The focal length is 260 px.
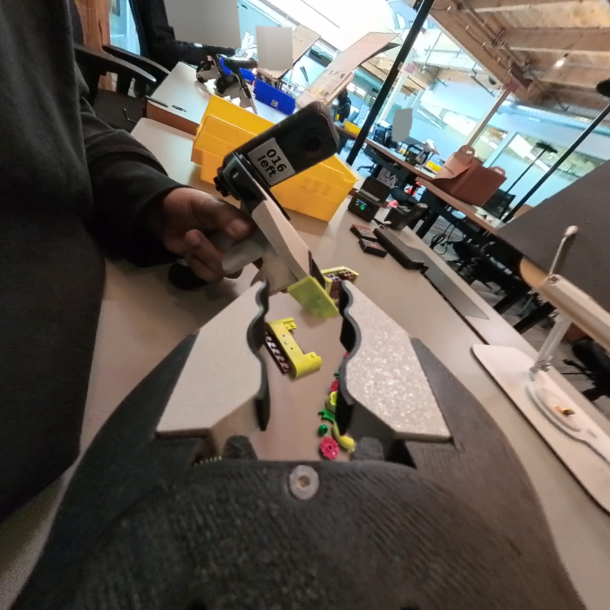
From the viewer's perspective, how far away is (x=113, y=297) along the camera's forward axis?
0.709 feet

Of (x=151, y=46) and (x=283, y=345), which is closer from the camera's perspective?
(x=283, y=345)

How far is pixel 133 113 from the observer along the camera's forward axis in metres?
0.973

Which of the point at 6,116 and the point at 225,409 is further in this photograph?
the point at 6,116

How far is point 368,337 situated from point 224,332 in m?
0.052

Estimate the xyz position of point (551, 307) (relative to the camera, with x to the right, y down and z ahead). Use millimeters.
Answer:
(1552, 16, 1621)

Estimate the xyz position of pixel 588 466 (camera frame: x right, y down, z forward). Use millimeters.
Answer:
(335, 191, 305)

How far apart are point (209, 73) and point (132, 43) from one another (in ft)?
12.400

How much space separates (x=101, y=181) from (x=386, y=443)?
11.60 inches

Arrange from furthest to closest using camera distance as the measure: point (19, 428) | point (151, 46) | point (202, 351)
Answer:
point (151, 46) > point (19, 428) > point (202, 351)

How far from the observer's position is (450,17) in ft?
15.676

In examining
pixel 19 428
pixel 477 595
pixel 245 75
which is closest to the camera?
pixel 477 595

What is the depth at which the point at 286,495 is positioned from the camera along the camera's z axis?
4.8 centimetres

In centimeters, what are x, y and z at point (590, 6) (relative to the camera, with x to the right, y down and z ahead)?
(380.4, -396.7, 341.4)

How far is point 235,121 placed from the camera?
55.5cm

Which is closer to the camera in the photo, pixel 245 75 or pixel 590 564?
pixel 590 564

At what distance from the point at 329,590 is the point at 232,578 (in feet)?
0.048

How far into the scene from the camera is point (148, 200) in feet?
0.747

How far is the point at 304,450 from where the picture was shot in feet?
0.618

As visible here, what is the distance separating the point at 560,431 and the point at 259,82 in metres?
2.131

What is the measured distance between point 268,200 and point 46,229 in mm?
150

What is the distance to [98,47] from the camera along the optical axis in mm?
1196

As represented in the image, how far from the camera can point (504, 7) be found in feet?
13.261
